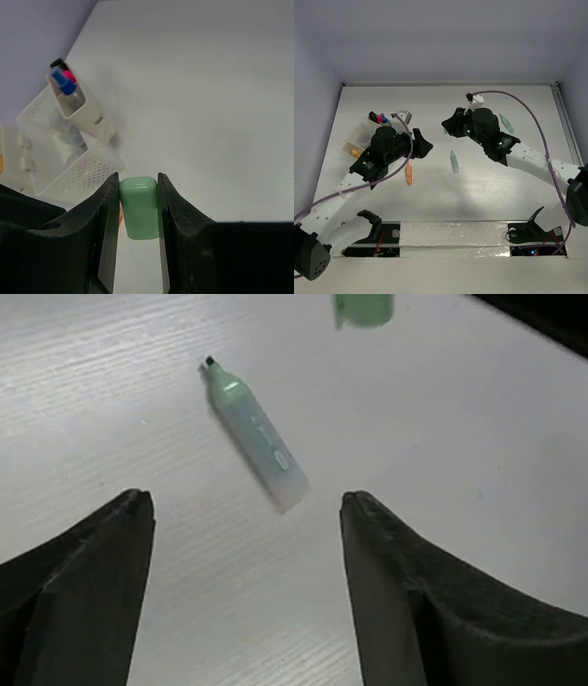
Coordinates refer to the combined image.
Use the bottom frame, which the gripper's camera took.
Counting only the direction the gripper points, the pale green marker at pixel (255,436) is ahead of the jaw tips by 0.153 m.
